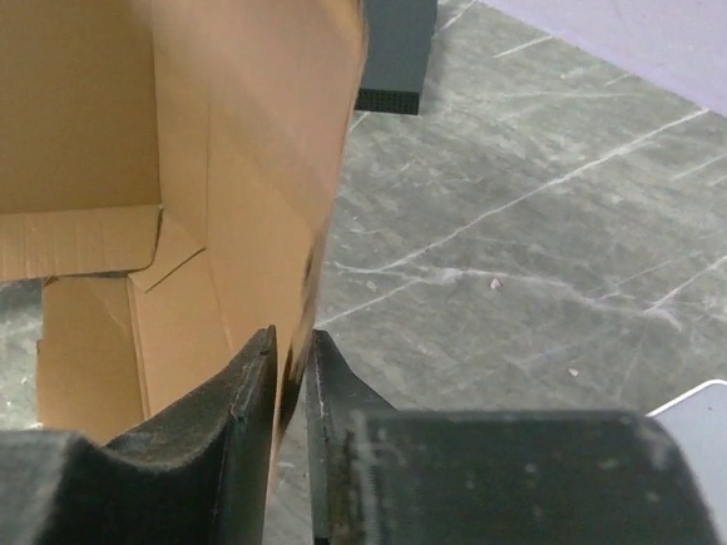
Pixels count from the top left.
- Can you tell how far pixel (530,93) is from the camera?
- 49.2 cm
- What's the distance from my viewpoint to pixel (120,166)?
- 35.7 cm
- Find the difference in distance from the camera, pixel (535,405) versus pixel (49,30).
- 7.2 cm
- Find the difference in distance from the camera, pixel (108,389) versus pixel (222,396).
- 25.9 cm
